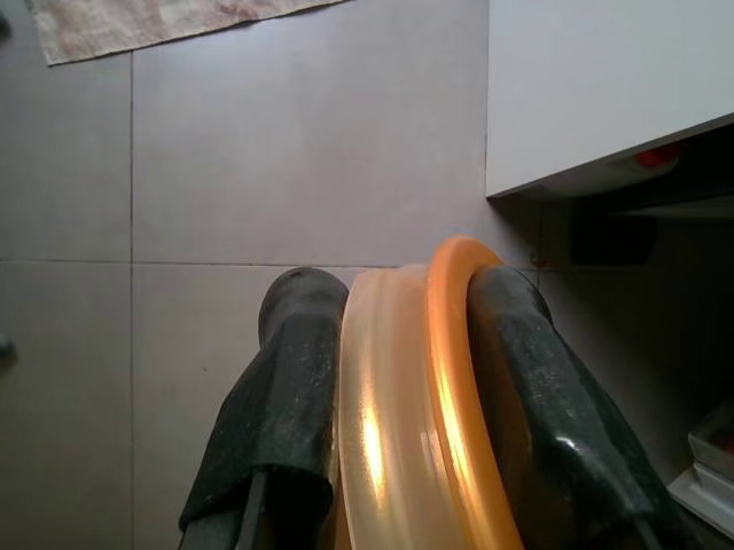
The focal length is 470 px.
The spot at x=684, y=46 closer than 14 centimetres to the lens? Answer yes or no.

no

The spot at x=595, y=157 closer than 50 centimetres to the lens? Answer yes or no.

yes

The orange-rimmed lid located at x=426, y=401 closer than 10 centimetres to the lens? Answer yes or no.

yes

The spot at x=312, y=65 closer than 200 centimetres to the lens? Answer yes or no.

yes

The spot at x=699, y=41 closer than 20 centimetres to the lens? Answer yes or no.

no

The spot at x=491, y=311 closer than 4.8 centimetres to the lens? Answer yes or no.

no

